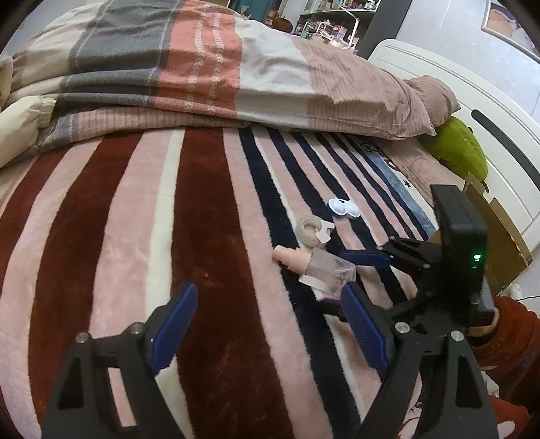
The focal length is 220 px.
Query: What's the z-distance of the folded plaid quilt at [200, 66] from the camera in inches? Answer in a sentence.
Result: I'd say 12.3in.
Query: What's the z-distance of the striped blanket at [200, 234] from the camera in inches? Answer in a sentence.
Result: I'd say 8.4in.
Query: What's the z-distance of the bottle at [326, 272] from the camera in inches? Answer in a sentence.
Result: I'd say 7.9in.
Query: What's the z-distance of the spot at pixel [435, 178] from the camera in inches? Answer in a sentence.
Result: I'd say 19.2in.
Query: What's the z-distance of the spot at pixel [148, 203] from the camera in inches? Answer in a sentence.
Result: I'd say 8.5in.
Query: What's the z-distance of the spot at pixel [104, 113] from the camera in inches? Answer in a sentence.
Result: I'd say 9.9in.
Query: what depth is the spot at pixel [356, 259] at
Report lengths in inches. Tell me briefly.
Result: Depth: 8.9in.
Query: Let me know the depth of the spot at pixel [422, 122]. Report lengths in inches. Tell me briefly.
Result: 18.3in or so.
